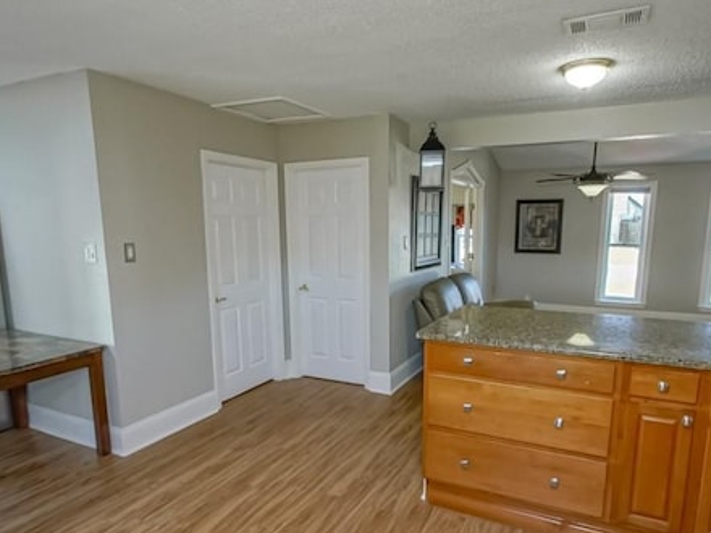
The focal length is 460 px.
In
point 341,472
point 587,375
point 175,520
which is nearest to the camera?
point 587,375

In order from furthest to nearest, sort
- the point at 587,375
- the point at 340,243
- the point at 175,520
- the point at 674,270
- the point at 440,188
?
the point at 674,270
the point at 340,243
the point at 440,188
the point at 175,520
the point at 587,375

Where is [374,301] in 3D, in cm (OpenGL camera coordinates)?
(18, -31, -401)

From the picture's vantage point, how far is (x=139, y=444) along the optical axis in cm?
309

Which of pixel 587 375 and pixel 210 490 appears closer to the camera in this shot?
pixel 587 375

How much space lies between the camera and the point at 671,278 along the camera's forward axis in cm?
628

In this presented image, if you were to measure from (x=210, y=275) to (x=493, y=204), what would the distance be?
15.9 ft

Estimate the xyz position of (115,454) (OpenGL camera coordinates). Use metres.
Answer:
(-1.56, -1.24, -3.02)

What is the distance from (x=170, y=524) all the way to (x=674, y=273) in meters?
6.91

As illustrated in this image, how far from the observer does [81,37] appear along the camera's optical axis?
7.74 feet

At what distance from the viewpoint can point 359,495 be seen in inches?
98.7

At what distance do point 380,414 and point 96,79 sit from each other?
9.62 feet

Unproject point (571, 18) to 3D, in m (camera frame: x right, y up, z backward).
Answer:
(0.95, 1.08, -2.01)

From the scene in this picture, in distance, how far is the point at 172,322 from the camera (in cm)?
333

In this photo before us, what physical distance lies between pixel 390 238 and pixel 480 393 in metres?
1.94

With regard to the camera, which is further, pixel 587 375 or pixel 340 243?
pixel 340 243

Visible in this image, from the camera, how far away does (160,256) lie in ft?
10.6

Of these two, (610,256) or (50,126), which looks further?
(610,256)

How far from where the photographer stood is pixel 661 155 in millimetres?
5977

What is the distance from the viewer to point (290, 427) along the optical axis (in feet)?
11.1

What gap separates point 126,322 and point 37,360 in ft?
1.64

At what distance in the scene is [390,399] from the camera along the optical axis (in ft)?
12.7

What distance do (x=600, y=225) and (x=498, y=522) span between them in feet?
18.8
